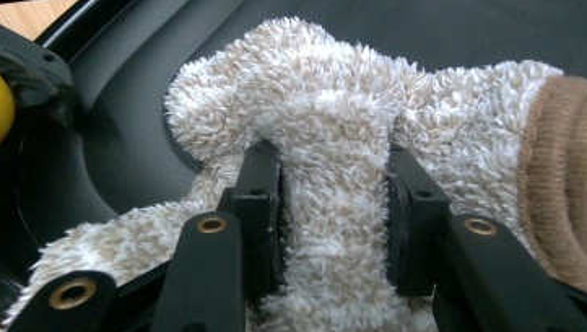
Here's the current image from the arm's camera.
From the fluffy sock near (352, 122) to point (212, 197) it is 5 centimetres.
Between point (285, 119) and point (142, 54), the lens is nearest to point (285, 119).
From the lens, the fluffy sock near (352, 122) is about 10 centimetres away.
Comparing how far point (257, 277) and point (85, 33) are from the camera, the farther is point (85, 33).
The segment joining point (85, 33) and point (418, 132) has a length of 13 centimetres.
